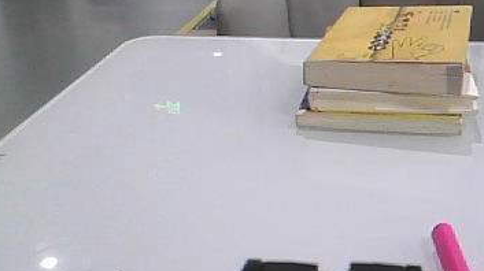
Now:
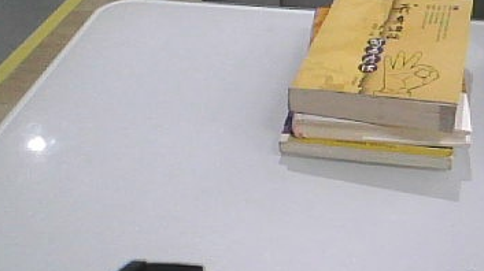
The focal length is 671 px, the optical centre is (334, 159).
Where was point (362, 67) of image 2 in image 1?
[372, 48]
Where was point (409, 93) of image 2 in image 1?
[417, 59]
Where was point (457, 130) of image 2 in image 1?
[464, 96]
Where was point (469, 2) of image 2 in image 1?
[469, 8]
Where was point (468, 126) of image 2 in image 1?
[475, 93]
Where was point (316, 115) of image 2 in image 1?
[330, 88]
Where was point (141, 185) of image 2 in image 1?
[166, 151]
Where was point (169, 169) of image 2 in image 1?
[191, 140]
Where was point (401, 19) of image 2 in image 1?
[406, 20]
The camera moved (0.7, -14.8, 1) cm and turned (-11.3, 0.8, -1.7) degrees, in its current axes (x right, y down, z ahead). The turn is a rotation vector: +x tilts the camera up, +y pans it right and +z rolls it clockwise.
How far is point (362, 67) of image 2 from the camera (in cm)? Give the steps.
Same point in image 1: (372, 48)
Lens distortion: small
Without the rotation = (372, 48) rotated by (11.3, -0.8, 1.7) degrees = (370, -93)
Parallax in y = -93 - 67 = -160 px
Pixels from centre = -93 - 159 = -252 px
Depth = (focal length × move down - pixels from centre × move ahead) / parallax = (671 × (-14.8) - (-252) × 1) / (-160) = (-9930.8 - (-252)) / (-160) = -9678.8 / (-160) = 60.5 cm
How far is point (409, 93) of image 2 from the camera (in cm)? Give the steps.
Same point in image 1: (417, 59)
Lens distortion: small
Without the rotation = (417, 59) rotated by (11.3, -0.8, 1.7) degrees = (417, -79)
Parallax in y = -79 - 93 = -172 px
Pixels from centre = -79 - 159 = -238 px
Depth = (focal length × move down - pixels from centre × move ahead) / parallax = (671 × (-14.8) - (-238) × 1) / (-172) = (-9930.8 - (-238)) / (-172) = -9692.8 / (-172) = 56.4 cm
